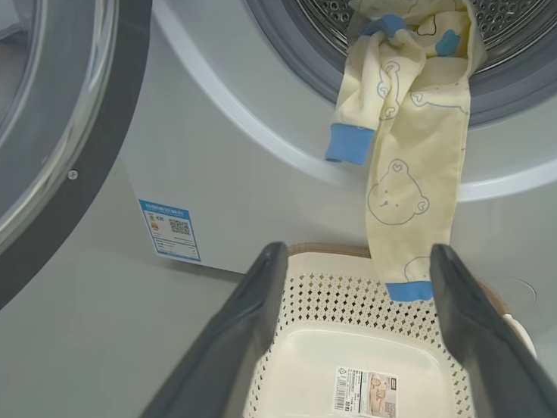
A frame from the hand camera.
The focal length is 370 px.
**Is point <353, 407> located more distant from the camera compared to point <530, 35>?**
yep

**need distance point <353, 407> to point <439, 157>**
approximately 0.319 meters

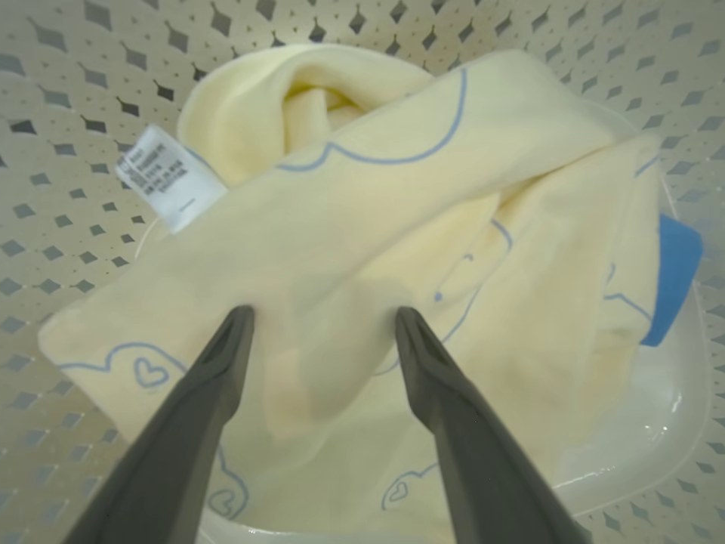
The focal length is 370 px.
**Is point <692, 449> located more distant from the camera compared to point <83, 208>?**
yep

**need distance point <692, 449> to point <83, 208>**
approximately 0.327 meters

